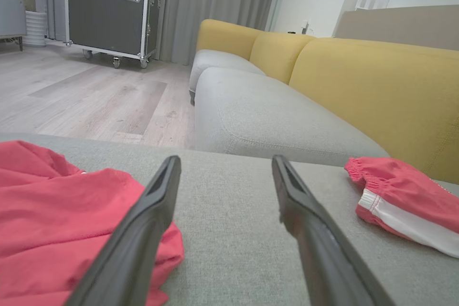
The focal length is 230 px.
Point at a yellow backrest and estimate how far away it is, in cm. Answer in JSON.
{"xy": [396, 90], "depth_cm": 77.2}
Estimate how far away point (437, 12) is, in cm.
97.2
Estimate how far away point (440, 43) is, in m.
0.94
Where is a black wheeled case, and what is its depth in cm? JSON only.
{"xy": [110, 5], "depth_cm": 205.3}
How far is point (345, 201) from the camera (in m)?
0.32
